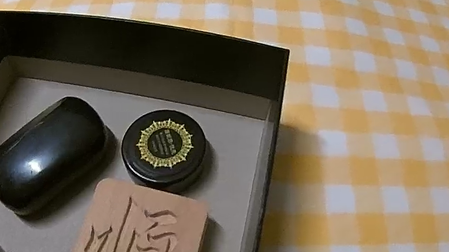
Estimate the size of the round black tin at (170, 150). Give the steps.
Physical span ~ 4.9 cm
Edge pixels: (122, 140), (205, 158)
Span in the image = sqrt((205 - 122)**2 + (158 - 140)**2) = 85 px
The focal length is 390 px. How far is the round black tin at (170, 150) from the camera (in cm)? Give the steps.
Distance from the camera = focal length * physical span / span in the image = 390 * 4.9 / 85 = 22.5 cm
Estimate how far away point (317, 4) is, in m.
0.306
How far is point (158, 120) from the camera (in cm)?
22.0
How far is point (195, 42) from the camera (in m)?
0.199
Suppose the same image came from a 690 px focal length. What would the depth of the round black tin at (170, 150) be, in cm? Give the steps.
Distance from the camera = focal length * physical span / span in the image = 690 * 4.9 / 85 = 39.8 cm
